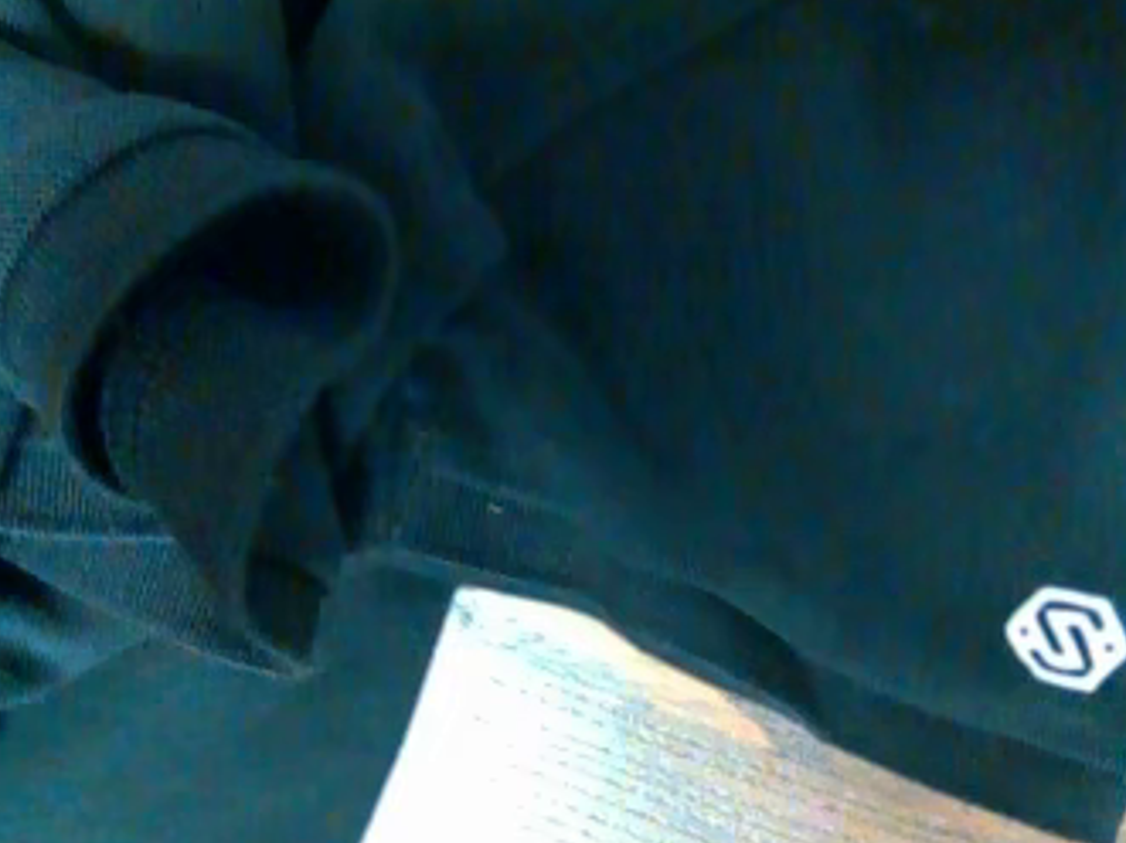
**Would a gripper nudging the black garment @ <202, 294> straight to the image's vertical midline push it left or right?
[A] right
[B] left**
[A] right

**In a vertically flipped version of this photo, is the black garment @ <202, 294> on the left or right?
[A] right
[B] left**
[B] left

